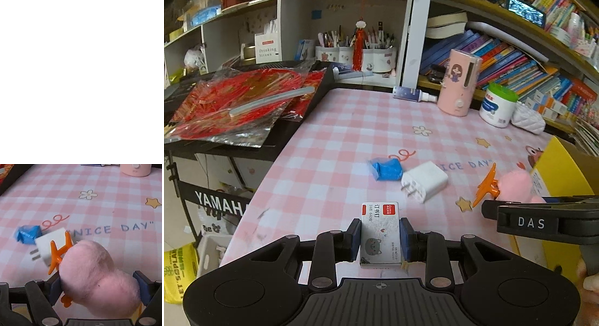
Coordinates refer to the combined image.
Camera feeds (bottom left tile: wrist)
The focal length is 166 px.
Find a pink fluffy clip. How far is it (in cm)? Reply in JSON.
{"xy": [97, 277], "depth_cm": 11.4}
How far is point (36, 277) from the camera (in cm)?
22.8
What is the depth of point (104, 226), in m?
0.293
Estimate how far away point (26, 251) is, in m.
0.260
